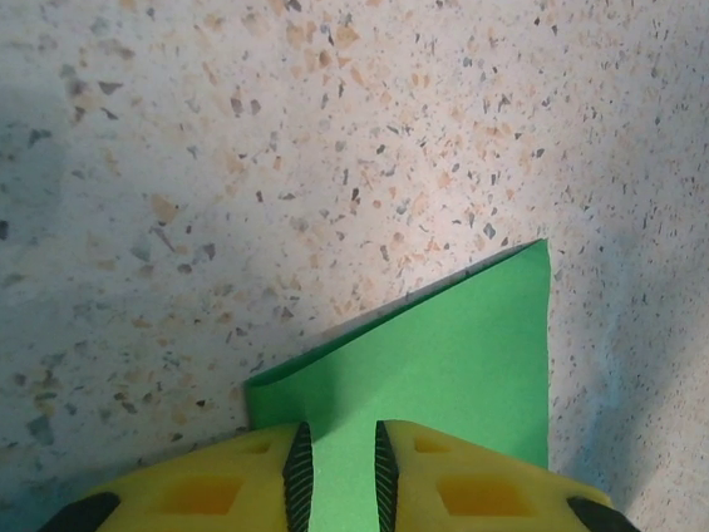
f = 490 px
Relative to the end effector, the thin bright green paper sheet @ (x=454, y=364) falls on the right.
